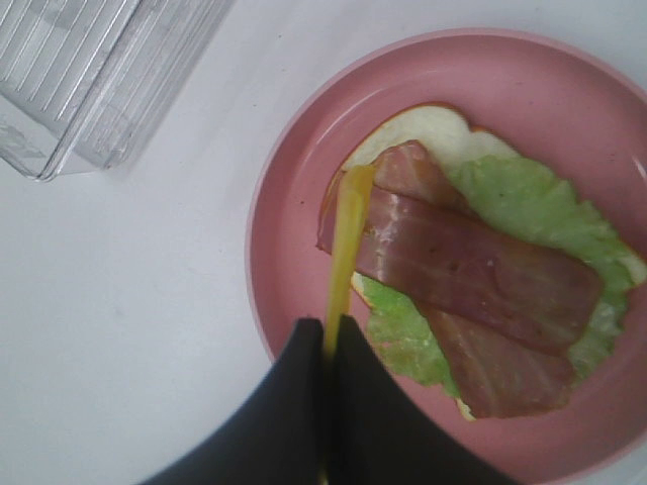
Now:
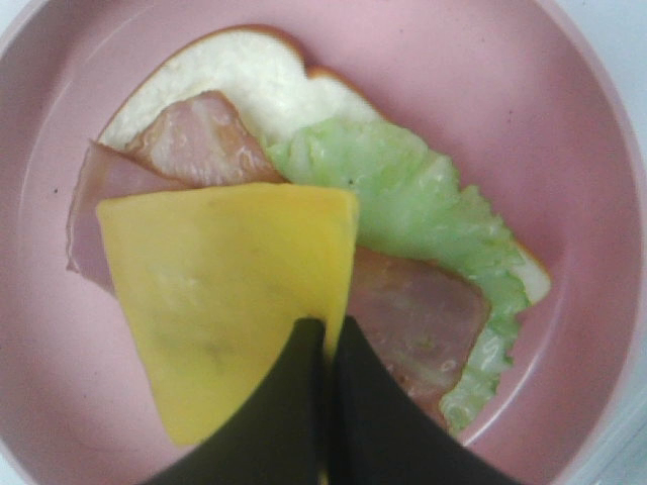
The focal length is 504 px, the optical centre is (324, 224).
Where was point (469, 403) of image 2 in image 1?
[590, 357]
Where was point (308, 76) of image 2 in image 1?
[471, 131]
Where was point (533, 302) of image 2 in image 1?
[637, 284]
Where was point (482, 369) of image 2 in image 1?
[599, 331]
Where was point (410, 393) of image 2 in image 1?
[545, 343]
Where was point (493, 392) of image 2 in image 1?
[609, 351]
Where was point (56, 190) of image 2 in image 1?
[302, 202]
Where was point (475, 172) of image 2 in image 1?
[589, 195]
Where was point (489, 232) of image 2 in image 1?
[601, 232]
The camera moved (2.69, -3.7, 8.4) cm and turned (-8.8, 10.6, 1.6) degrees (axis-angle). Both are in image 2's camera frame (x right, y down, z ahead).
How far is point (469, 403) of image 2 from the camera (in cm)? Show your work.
In image 1: (590, 357)
Lens distortion: small
With the camera's turn undone = (590, 357) rotated by (8.8, -10.6, -1.6) degrees = (477, 265)
Shift in y = 265 − 403 = -138 px
Pixels from centre = 265 − 224 = 41 px
Depth = (focal length × move down − pixels from centre × move ahead) / shift = (504 × (-3.7) − 41 × 8.4) / (-138) = (-1864.8 − 344.4) / (-138) = -2209.2 / (-138) = 16.0 cm
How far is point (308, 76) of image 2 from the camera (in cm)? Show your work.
In image 1: (471, 131)
Lens distortion: small
With the camera's turn undone = (471, 131) rotated by (8.8, -10.6, -1.6) degrees = (374, 50)
Shift in x = 374 − 308 = 66 px
Pixels from centre = 374 − 324 = 50 px
Depth = (focal length × move right − pixels from centre × move ahead) / shift = (504 × 2.69 − 50 × 8.4) / 66 = (1355.76 − 420) / 66 = 935.76 / 66 = 14.2 cm
